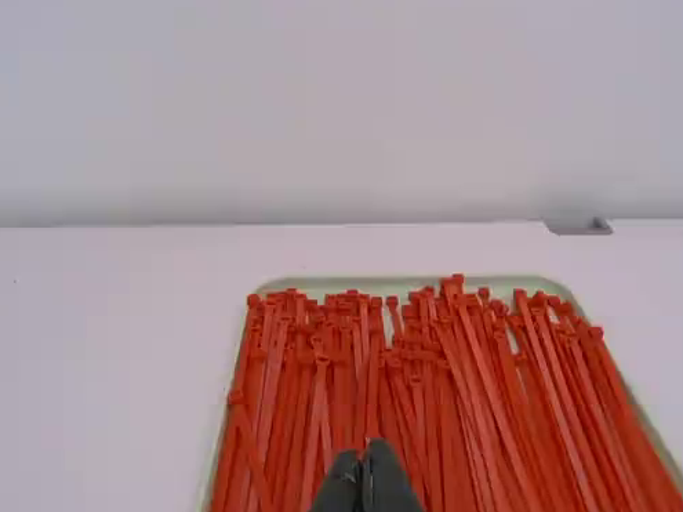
In the direction the gripper is pointing, how far off is the pale tray at (392, 283)? No need to be exact. Reply in plain English. Moving straight along its axis, the tool tip reaches the level of the pale tray at (392, 283) after 34 cm.
Before grasping the pale tray at (392, 283), should you move the gripper right? (Y/N) Y
